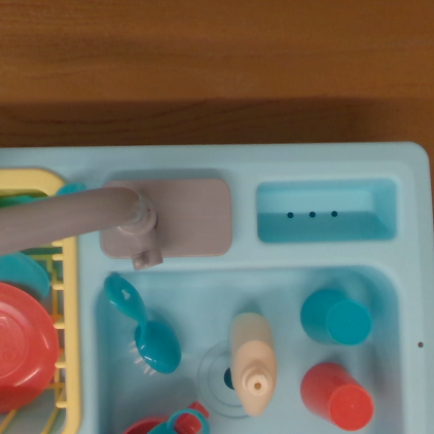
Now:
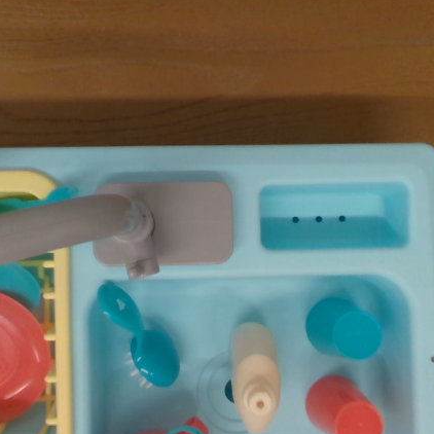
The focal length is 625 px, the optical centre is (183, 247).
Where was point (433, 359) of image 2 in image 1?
[420, 344]
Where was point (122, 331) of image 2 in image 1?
[127, 321]
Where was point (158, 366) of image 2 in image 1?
[161, 354]
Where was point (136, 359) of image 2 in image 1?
[140, 347]
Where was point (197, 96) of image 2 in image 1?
[196, 98]
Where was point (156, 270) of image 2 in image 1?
[160, 261]
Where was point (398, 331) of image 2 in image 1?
[387, 319]
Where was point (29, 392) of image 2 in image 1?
[38, 379]
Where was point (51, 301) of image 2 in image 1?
[60, 292]
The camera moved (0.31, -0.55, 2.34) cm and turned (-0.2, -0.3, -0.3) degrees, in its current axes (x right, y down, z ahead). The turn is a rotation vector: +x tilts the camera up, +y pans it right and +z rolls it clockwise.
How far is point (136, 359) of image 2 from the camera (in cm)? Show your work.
Match in image 1: (140, 347)
Lens distortion: small
With the camera's turn undone = (140, 347) rotated by (0.2, 0.3, 0.3) degrees = (143, 345)
Parallax in y = 345 - 359 = -14 px
Pixels from centre = 345 - 247 = 98 px
Depth = (focal length * move down - pixels from centre * move ahead) / parallax = (625 * (-0.55) - 98 * 2.34) / (-14) = (-343.75 - 229.32) / (-14) = -573.07 / (-14) = 40.9 cm
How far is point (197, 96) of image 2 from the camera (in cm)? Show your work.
Match in image 1: (196, 98)
Lens distortion: small
With the camera's turn undone = (196, 98) rotated by (0.2, 0.3, 0.3) degrees = (200, 96)
Parallax in x = 200 - 197 = 3 px, too small to triangulate
Depth: about 48.6 cm
